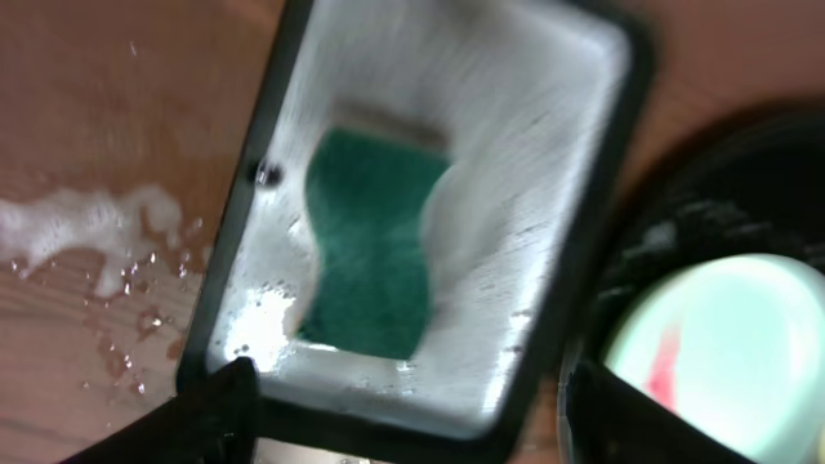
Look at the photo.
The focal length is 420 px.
(1) So if I just push forward from here, do I pass within 50 millimeters of the green sponge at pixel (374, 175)?
[A] Yes
[B] No
Solution: A
(2) How far must the jaws travel forward to reach the level of the green sponge?
[A] 223 millimeters
[B] 138 millimeters
Solution: B
